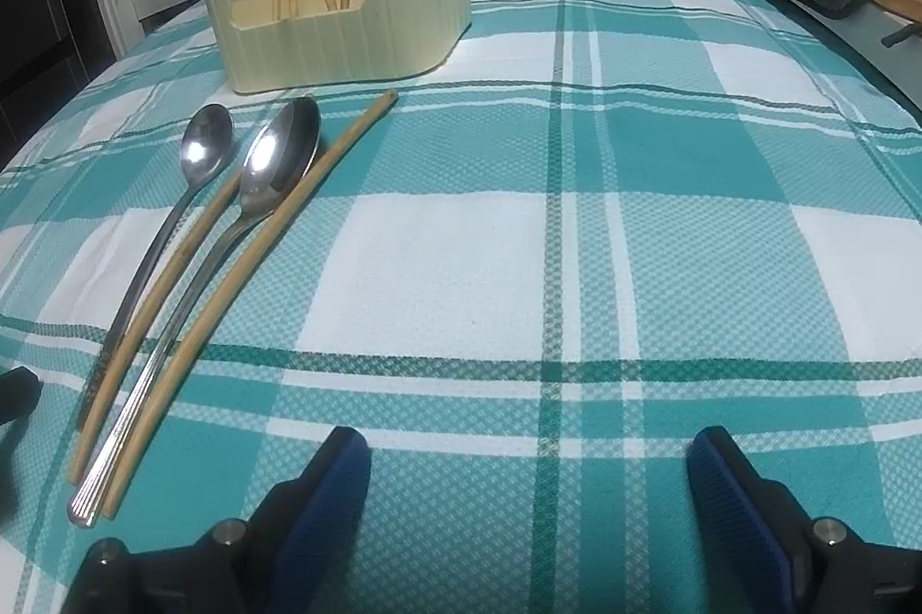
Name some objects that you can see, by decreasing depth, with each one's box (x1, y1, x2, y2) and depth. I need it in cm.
1. metal spoon: [76, 104, 235, 433]; 19.4 cm
2. metal spoon: [68, 98, 320, 527]; 17.9 cm
3. wooden chopstick: [68, 168, 240, 484]; 14.2 cm

